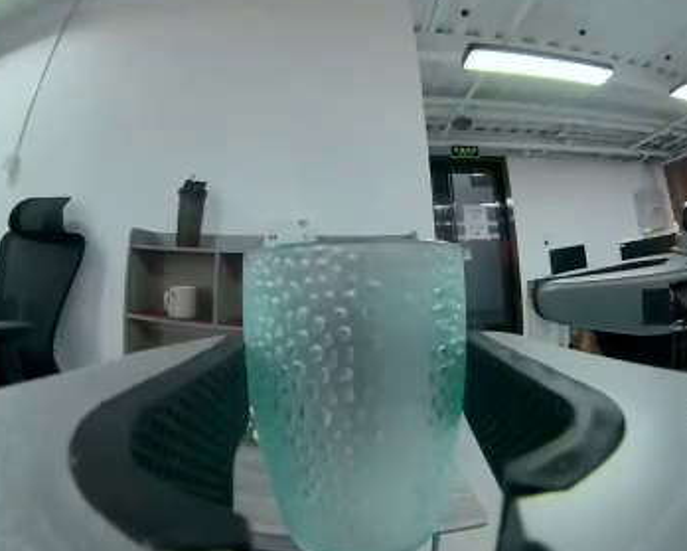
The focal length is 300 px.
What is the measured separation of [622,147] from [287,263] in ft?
17.589

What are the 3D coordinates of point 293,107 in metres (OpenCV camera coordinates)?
(-0.188, -0.587, 0.937)

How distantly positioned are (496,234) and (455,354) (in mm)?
3890

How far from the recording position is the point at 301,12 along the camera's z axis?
0.930 metres

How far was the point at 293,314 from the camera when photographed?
0.300 ft

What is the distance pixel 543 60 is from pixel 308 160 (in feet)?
5.597

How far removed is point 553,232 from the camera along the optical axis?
3444 mm

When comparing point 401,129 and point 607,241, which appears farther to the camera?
point 607,241

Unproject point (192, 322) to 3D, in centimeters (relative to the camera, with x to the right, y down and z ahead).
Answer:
(-42.4, 14.8, 82.6)

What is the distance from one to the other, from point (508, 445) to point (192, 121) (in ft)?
3.988

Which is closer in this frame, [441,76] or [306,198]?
[306,198]

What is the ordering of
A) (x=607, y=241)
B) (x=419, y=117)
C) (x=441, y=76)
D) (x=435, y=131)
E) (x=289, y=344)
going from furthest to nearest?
(x=607, y=241)
(x=435, y=131)
(x=441, y=76)
(x=419, y=117)
(x=289, y=344)

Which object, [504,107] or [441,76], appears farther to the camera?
[504,107]

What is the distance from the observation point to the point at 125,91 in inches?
37.10

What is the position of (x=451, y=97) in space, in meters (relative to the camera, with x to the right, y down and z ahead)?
(1.015, -1.608, 2.321)

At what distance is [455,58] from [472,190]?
6.610 ft

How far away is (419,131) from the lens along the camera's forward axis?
3.076ft

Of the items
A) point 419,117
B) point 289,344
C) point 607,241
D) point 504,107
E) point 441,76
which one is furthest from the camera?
point 607,241

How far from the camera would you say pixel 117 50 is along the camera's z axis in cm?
94.0

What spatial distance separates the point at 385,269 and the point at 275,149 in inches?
38.79

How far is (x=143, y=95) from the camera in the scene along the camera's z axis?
941mm

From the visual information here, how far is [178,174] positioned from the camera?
0.944 metres

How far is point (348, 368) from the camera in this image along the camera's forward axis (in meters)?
0.086
